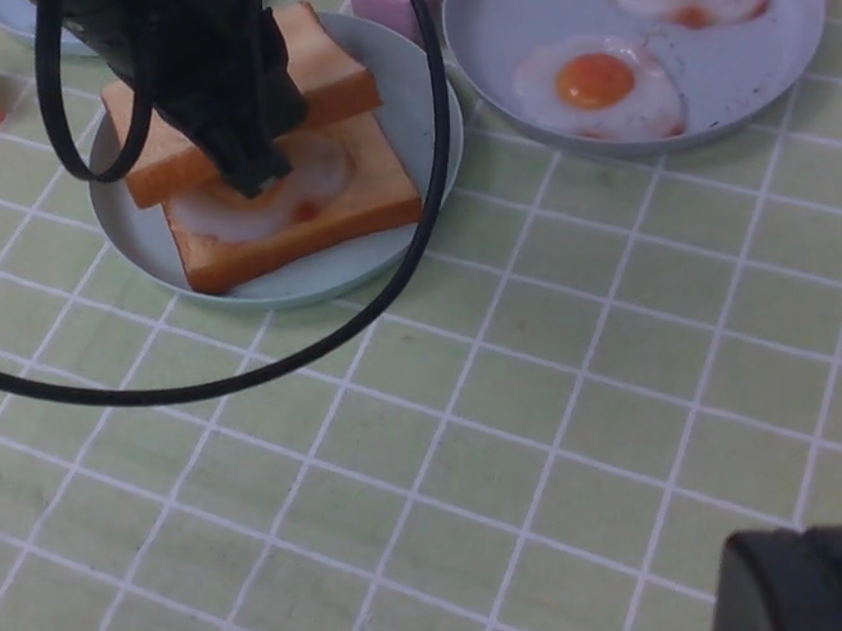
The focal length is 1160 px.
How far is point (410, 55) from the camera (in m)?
0.60
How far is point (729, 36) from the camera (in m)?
0.59
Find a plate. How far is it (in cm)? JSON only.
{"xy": [322, 275], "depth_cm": 54.7}
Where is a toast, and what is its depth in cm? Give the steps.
Pixel: (343, 198)
Endpoints: (176, 243), (399, 161)
Span in the image = √((399 - 176)² + (243 - 161)²) = 238 px
Physical span ≈ 11.3 cm
Depth = focal length · physical span / span in the image = 1160 · 11.3 / 238 = 55.1 cm
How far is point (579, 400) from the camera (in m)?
0.50
